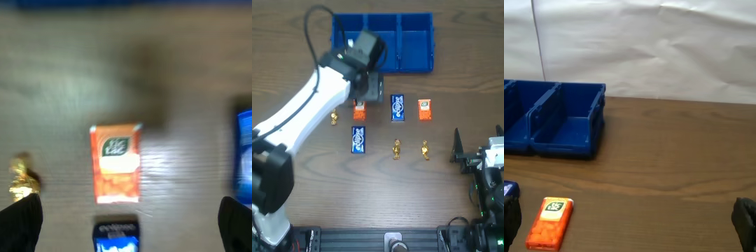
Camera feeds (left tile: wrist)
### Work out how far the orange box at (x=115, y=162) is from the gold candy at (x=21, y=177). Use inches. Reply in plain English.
Measured in 3D, the distance from the orange box at (x=115, y=162) to the gold candy at (x=21, y=177) is 3.1 inches.

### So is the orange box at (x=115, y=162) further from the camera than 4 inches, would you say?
Yes.

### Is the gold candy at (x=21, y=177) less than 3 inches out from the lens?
No.

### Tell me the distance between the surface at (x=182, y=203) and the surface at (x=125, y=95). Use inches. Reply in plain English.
Between the surface at (x=182, y=203) and the surface at (x=125, y=95), the distance is 3.9 inches.

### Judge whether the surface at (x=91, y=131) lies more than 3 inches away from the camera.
Yes.

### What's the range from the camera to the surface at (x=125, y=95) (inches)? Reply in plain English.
From the lens, the surface at (x=125, y=95) is about 6.7 inches away.

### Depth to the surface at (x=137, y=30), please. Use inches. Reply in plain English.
The surface at (x=137, y=30) is at a depth of 6.4 inches.

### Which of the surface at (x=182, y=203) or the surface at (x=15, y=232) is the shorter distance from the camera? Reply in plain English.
Between the surface at (x=182, y=203) and the surface at (x=15, y=232), the one more in the foreground is the surface at (x=15, y=232).

